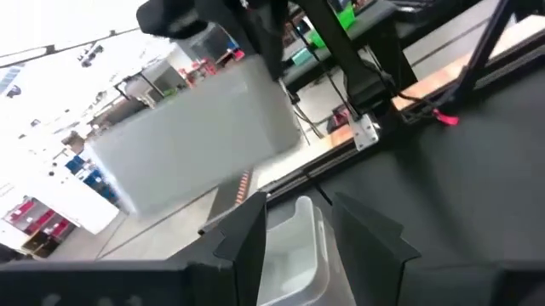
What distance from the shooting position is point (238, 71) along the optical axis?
19.4 centimetres

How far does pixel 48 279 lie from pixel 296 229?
0.42 m

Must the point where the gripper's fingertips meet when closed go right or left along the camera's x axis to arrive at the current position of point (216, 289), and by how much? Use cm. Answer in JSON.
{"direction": "left", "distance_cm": 2.0}

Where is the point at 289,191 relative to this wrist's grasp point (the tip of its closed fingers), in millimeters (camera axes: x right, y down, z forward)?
(27, 72, 582)

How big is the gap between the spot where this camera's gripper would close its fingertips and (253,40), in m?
0.14

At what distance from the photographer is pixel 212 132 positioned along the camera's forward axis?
0.20 metres

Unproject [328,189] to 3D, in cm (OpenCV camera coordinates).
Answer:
(12.0, 7.6, 62.3)

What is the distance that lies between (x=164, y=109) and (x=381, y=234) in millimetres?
177

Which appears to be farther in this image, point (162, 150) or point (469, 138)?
point (469, 138)

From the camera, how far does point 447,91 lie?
565 mm

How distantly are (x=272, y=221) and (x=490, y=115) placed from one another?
1.595 feet

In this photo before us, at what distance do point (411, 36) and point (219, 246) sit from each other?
98.5 centimetres

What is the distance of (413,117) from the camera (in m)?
0.57

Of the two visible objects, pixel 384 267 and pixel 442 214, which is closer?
pixel 384 267

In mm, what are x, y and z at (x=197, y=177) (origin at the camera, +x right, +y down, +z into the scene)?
(-60, 17, 211)

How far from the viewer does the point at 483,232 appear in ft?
1.19

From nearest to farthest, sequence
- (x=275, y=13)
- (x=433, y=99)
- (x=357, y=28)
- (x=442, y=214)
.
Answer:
(x=275, y=13), (x=442, y=214), (x=433, y=99), (x=357, y=28)

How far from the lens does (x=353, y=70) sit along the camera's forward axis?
48.3 centimetres

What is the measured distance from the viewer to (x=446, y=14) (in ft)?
2.70

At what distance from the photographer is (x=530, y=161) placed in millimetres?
388

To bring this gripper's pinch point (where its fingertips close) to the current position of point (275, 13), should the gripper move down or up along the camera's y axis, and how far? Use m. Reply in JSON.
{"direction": "up", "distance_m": 0.117}

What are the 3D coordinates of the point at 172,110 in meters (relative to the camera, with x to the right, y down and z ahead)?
(-0.075, -0.032, 0.200)

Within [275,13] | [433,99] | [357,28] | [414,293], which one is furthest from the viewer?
[357,28]

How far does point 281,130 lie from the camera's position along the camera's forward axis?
0.21 m

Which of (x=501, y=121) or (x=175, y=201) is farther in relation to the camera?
(x=501, y=121)

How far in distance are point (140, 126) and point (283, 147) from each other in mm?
108

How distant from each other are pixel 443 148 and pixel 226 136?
1.501 ft
